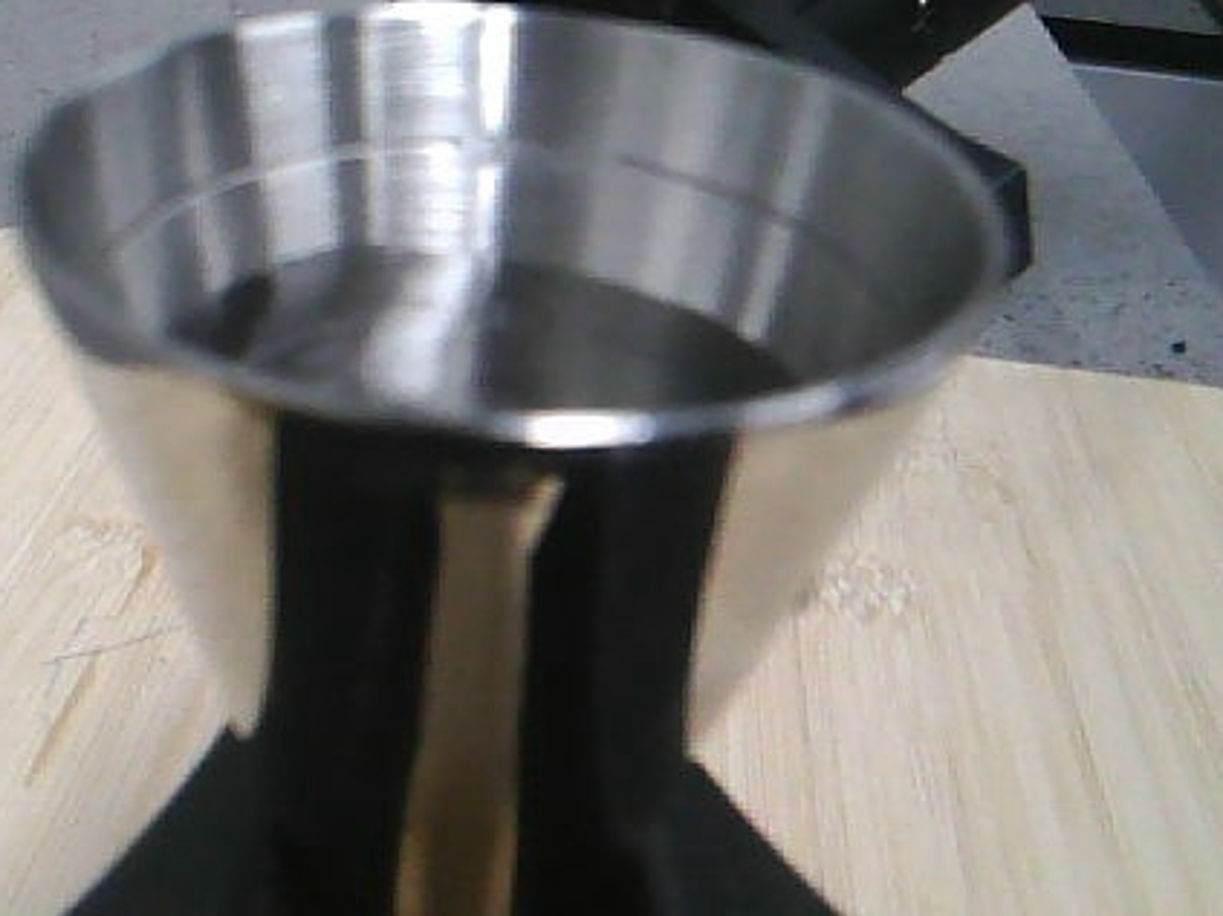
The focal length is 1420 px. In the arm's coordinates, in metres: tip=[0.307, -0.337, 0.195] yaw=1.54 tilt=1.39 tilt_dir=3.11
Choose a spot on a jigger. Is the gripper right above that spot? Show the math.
Jigger: pixel (510, 336)
Going straight down, the gripper lands at: (445, 754)
Error right in the image ≈ 0.002 m
Error up in the image ≈ -0.009 m (as if seen from straight overhead; perspective puts the point's pixel above the landing spot)
Image right, in the arm's axes = (cos(yaw), sin(yaw)) = (cos(1.54), sin(1.54)) = (0.031, 1.000)
Image up, in the arm's axes = (-sin(yaw), cos(yaw)) = (-1.000, 0.031)
Move = error right × image right + error up × image up = 0.002 × (0.031, 1.000) + (-0.009) × (-1.000, 0.031) = (0.009, 0.002) m
Target = tip + move = (0.307, -0.337) + (0.009, 0.002) = (0.316, -0.335) m
Length of the move = √(0.009² + 0.002²) = 0.009 m
Lined up (within 0.02 m)? 0.009 < 0.02, so yes
